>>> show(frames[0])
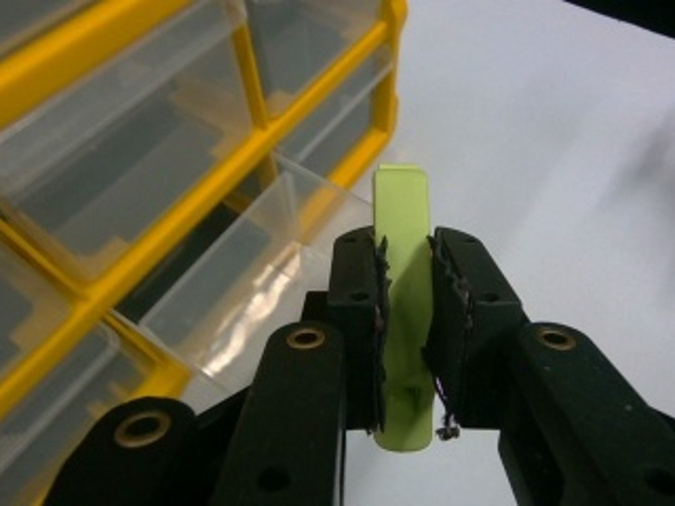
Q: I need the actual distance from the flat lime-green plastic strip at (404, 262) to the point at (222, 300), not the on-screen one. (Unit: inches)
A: Just about 7.8 inches.
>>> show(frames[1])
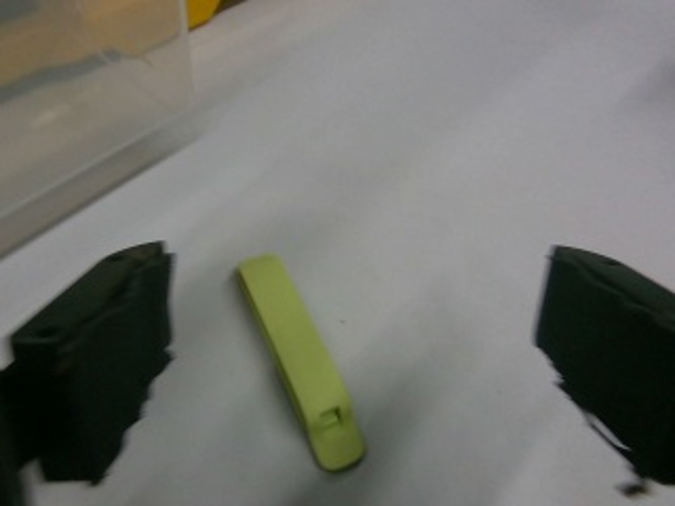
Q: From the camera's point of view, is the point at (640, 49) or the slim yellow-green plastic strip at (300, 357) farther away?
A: Farther: the point at (640, 49)
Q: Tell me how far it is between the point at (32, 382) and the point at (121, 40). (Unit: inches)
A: Approximately 6.8 inches.
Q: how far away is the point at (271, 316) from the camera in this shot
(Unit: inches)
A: About 5.1 inches from the camera.
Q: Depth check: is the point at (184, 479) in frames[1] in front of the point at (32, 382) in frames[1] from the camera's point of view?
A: No
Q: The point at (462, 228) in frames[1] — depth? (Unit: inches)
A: The depth is 6.8 inches.
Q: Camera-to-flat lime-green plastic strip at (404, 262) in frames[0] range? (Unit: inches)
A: It's about 3.8 inches away.
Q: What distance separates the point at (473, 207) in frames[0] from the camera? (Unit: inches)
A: Roughly 14.3 inches from the viewpoint.
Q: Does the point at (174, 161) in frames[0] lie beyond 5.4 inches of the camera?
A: Yes
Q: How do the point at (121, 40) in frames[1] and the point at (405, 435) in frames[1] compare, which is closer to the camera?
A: The nearer one is the point at (405, 435) in frames[1].
